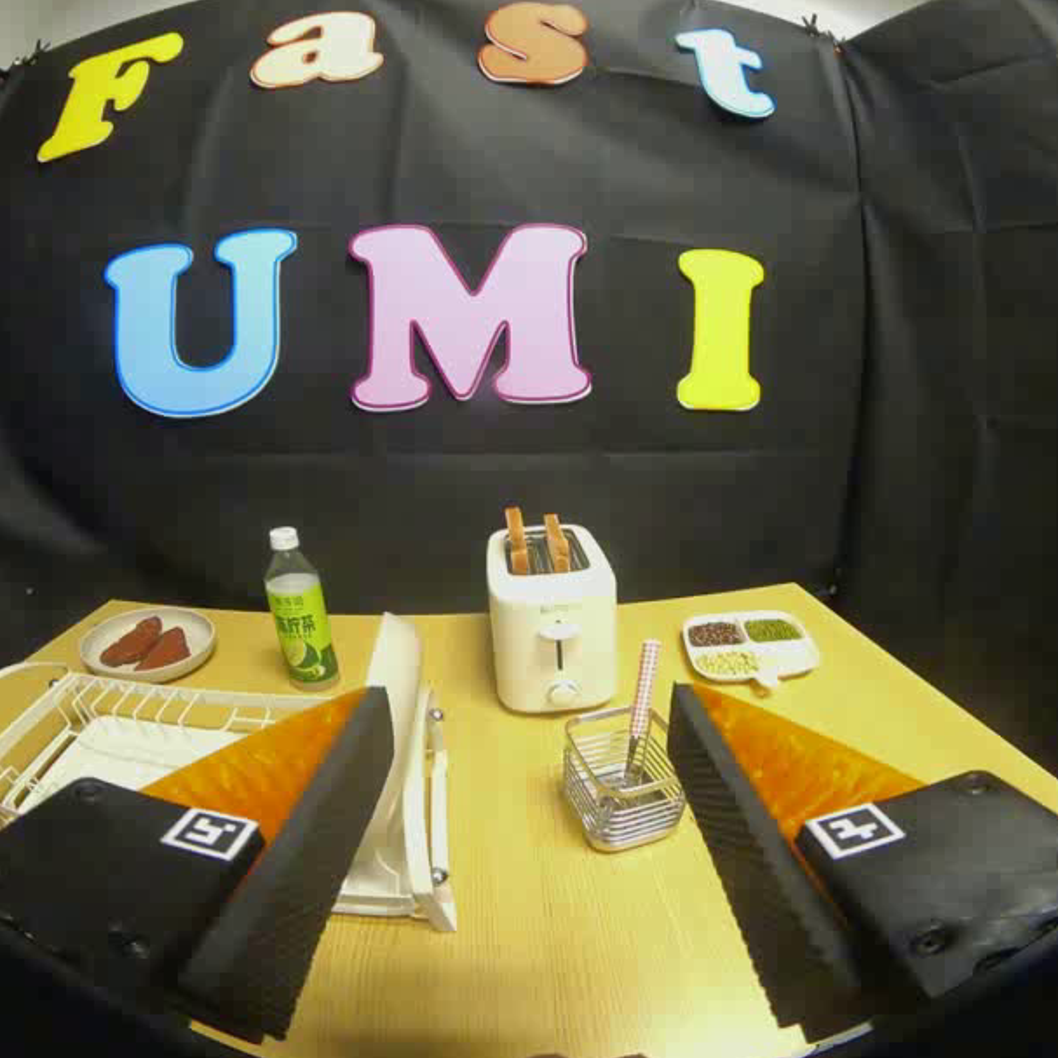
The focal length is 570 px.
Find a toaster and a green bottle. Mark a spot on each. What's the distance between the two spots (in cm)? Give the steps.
Toaster: pixel (553, 610), depth ~ 49.4 cm
Green bottle: pixel (290, 579), depth ~ 53.6 cm
Difference across the image ~ 26.8 cm
Depth difference = 53.6 - 49.4 = 4.2 cm
Straight-line distance = sqrt(difference across the image**2 + depth difference**2) = sqrt(26.8**2 + 4.2**2) = 27.1 cm
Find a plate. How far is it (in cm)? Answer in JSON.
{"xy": [182, 619], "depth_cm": 66.7}
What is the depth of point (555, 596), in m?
0.497
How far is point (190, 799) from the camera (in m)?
0.074
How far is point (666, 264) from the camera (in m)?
0.838
